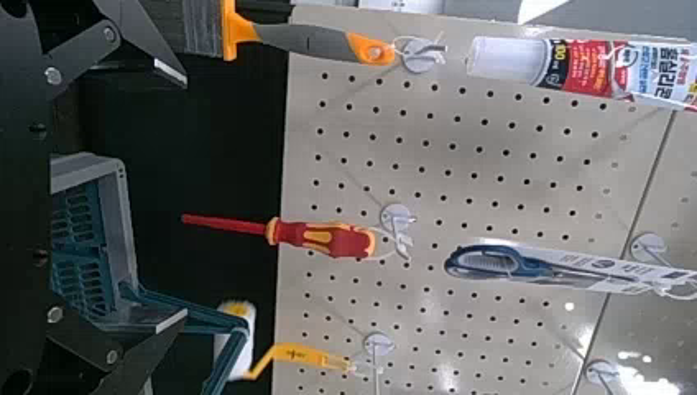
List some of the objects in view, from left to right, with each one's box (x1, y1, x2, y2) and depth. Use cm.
1. teal plastic basket: [51, 181, 115, 321], 32.4 cm
2. red screwdriver: [181, 214, 375, 258], 31.5 cm
3. white pegboard: [275, 7, 669, 395], 38.6 cm
4. white pegboard hook: [363, 332, 396, 395], 45.6 cm
5. white pegboard hook: [380, 204, 418, 260], 40.9 cm
6. white pegboard hook: [393, 33, 447, 74], 35.9 cm
7. silicone sealant tube: [467, 36, 697, 112], 27.4 cm
8. white pegboard: [579, 114, 697, 395], 43.1 cm
9. white pegboard hook: [585, 360, 620, 395], 44.6 cm
10. white pegboard hook: [630, 234, 697, 301], 39.7 cm

